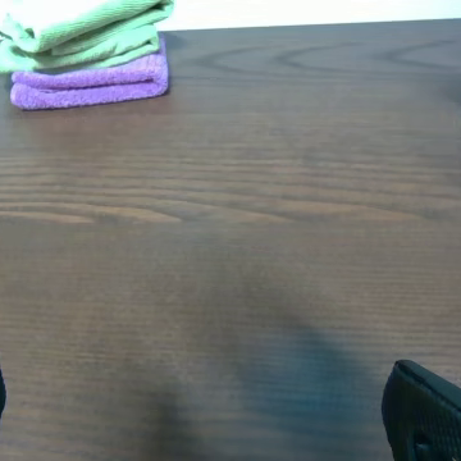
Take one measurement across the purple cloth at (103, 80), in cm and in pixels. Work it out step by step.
Actual size: about 15.5 cm
Edges: (11, 102), (167, 65)
Size in pixels = sqrt((167 - 11)^2 + (102 - 65)^2) = 160 px
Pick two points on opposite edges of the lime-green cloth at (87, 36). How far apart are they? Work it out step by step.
Actual size: about 15.2 cm
Edges: (1, 36), (156, 36)
Size in pixels = 156 - 1 = 155 px
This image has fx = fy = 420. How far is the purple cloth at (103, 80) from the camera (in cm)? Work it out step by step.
Depth = focal length * actual size / size in pixels = 420 * 15.5 / 160 = 40.7 cm
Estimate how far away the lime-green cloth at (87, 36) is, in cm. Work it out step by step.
Depth = focal length * actual size / size in pixels = 420 * 15.2 / 155 = 41.2 cm
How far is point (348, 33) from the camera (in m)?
0.494
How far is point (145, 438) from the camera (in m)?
0.188
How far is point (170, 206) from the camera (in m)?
0.298
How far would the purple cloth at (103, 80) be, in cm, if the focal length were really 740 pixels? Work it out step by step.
Depth = focal length * actual size / size in pixels = 740 * 15.5 / 160 = 71.7 cm
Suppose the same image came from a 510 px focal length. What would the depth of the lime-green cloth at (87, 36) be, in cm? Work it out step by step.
Depth = focal length * actual size / size in pixels = 510 * 15.2 / 155 = 50.0 cm
